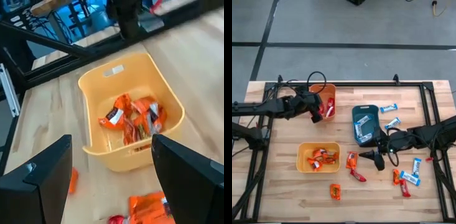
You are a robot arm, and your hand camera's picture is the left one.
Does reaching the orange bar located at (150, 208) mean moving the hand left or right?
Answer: I'd say right.
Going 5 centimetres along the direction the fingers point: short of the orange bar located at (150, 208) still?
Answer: yes
